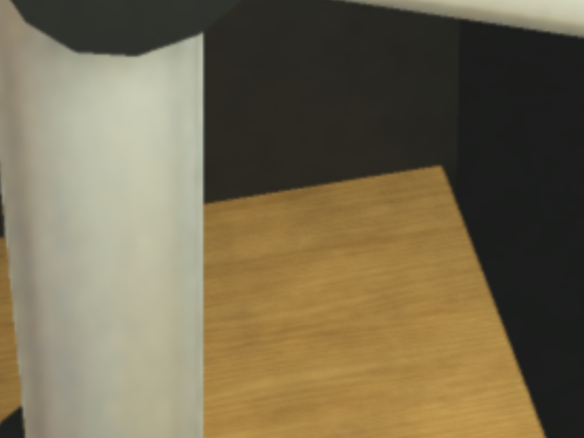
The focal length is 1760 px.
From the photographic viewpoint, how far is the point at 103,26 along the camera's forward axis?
0.575 m

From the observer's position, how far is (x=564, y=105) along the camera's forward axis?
2.315m

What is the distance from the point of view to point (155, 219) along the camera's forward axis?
662 millimetres

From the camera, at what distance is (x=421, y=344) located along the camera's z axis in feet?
3.605

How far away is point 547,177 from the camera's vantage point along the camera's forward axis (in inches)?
87.19

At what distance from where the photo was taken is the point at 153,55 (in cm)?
61.4
